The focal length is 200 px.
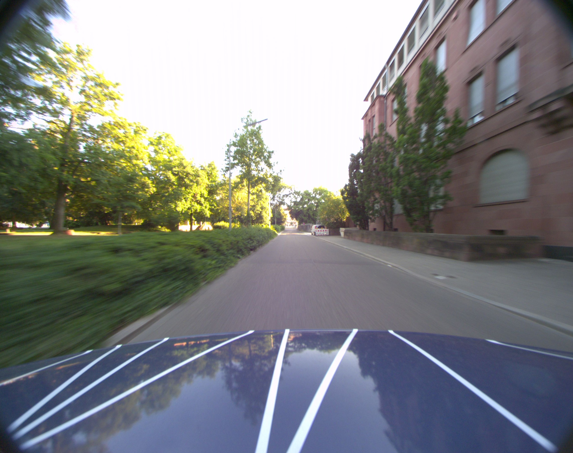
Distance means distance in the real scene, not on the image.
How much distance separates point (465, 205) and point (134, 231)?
42485 millimetres

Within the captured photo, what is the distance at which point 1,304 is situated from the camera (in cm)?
227

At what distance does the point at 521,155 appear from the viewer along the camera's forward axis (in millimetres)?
8728

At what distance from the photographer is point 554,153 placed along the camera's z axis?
746cm

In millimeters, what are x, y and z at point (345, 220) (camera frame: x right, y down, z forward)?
(9631, -1410, 33456)

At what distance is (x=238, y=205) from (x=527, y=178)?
33336 mm

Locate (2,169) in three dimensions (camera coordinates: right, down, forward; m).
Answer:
(-22.75, -4.72, 16.05)

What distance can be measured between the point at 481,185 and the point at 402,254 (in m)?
5.29

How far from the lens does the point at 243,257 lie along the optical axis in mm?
9812

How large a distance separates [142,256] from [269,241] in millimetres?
15758

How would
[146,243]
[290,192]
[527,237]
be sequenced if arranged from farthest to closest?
[290,192]
[527,237]
[146,243]

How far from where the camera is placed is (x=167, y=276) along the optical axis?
15.8 ft

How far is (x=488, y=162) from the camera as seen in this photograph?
397 inches

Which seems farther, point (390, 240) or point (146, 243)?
point (390, 240)

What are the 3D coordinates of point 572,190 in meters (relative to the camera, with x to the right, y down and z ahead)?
(9.89, -1.32, 6.98)

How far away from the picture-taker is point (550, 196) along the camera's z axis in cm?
755

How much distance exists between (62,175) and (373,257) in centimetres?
3184

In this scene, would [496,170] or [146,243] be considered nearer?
[146,243]

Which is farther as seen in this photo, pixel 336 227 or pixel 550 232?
pixel 336 227

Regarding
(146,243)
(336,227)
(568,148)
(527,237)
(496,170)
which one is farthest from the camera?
(336,227)

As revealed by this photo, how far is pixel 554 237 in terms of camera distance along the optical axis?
7448 millimetres

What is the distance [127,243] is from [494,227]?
49.2 feet

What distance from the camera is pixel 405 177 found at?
10.9 m
